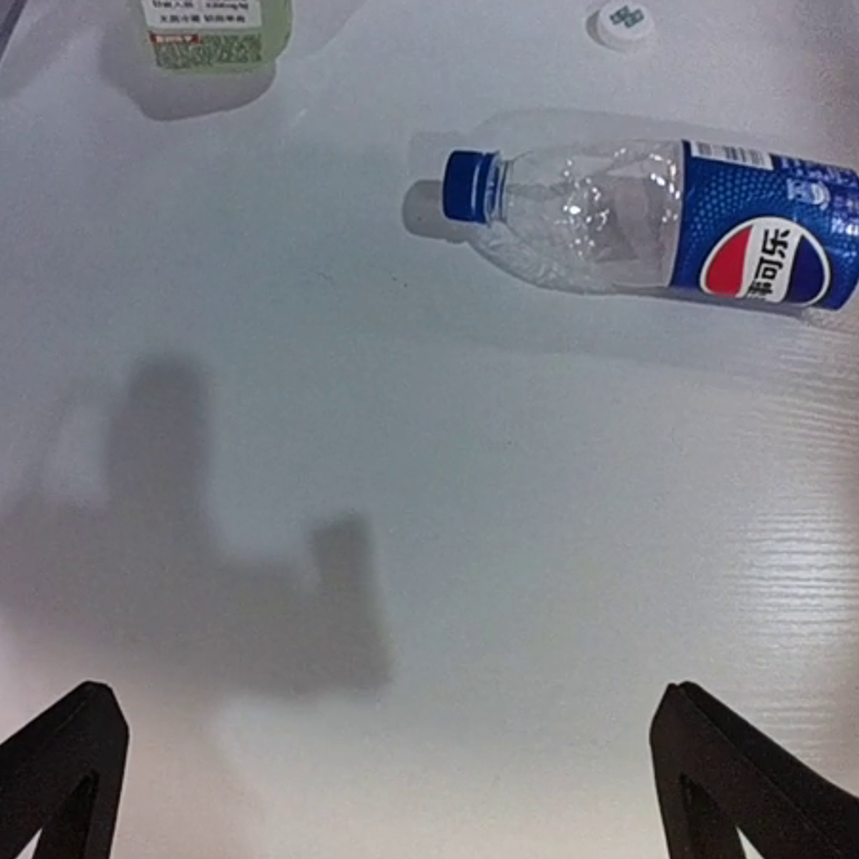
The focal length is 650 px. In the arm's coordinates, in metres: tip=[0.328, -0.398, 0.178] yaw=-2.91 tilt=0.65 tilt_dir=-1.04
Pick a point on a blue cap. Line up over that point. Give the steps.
Blue cap: pixel (468, 170)
Spot straight below the gripper: (478, 596)
Gap right in the picture ≈ 0.004 m
Gap up in the picture ≈ 0.170 m
Picture right, in the arm's axes = (cos(yaw), sin(yaw)) = (cos(-2.91), sin(-2.91)) = (-0.973, -0.230)
Picture up, in the arm's axes = (-sin(yaw), cos(yaw)) = (0.230, -0.973)
Move = gap right × picture right + gap up × picture up = 0.004 × (-0.973, -0.230) + 0.170 × (0.230, -0.973) = (0.035, -0.166) m
Target = tip + move = (0.328, -0.398) + (0.035, -0.166) = (0.363, -0.564) m
Length of the move = √(0.035² + (-0.166)²) = 0.170 m
Lined up before moving (within 0.02 m)? 0.170 ≥ 0.02, so no
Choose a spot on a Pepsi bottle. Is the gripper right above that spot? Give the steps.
Pepsi bottle: pixel (709, 222)
Spot straight below the gripper: (478, 596)
Gap right in the picture ≈ 0.094 m
Gap up in the picture ≈ 0.136 m
Picture right, in the arm's axes = (cos(yaw), sin(yaw)) = (cos(-2.91), sin(-2.91)) = (-0.973, -0.230)
Picture up, in the arm's axes = (-sin(yaw), cos(yaw)) = (0.230, -0.973)
Move = gap right × picture right + gap up × picture up = 0.094 × (-0.973, -0.230) + 0.136 × (0.230, -0.973) = (-0.060, -0.154) m
Target = tip + move = (0.328, -0.398) + (-0.060, -0.154) = (0.268, -0.552) m
Length of the move = √((-0.060)² + (-0.154)²) = 0.165 m
Lined up (within 0.02 m)? 0.165 ≥ 0.02, so no
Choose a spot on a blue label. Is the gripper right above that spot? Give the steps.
Blue label: pixel (774, 231)
Spot straight below the gripper: (478, 596)
Gap right in the picture ≈ 0.118 m
Gap up in the picture ≈ 0.131 m
Picture right, in the arm's axes = (cos(yaw), sin(yaw)) = (cos(-2.91), sin(-2.91)) = (-0.973, -0.230)
Picture up, in the arm's axes = (-sin(yaw), cos(yaw)) = (0.230, -0.973)
Move = gap right × picture right + gap up × picture up = 0.118 × (-0.973, -0.230) + 0.131 × (0.230, -0.973) = (-0.085, -0.155) m
Target = tip + move = (0.328, -0.398) + (-0.085, -0.155) = (0.243, -0.553) m
Length of the move = √((-0.085)² + (-0.155)²) = 0.177 m
Lined up (within 0.02 m)? 0.177 ≥ 0.02, so no
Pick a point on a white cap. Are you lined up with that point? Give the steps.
White cap: pixel (625, 23)
Spot straight below the gripper: (478, 596)
Gap right in the picture ≈ 0.088 m
Gap up in the picture ≈ 0.272 m
Picture right, in the arm's axes = (cos(yaw), sin(yaw)) = (cos(-2.91), sin(-2.91)) = (-0.973, -0.230)
Picture up, in the arm's axes = (-sin(yaw), cos(yaw)) = (0.230, -0.973)
Move = gap right × picture right + gap up × picture up = 0.088 × (-0.973, -0.230) + 0.272 × (0.230, -0.973) = (-0.023, -0.285) m
Target = tip + move = (0.328, -0.398) + (-0.023, -0.285) = (0.305, -0.683) m
Length of the move = √((-0.023)² + (-0.285)²) = 0.286 m
Lined up (within 0.02 m)? 0.286 ≥ 0.02, so no
